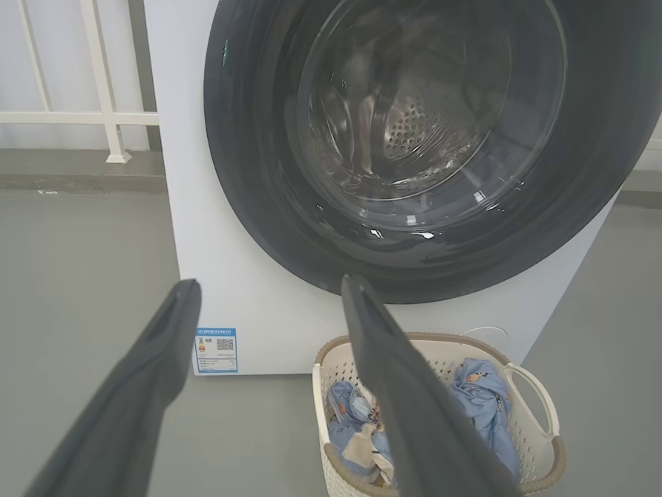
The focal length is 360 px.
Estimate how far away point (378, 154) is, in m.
0.47
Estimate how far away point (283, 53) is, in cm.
35.3
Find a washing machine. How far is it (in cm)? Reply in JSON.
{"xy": [409, 104], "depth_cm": 43.9}
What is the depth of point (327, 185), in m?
0.45
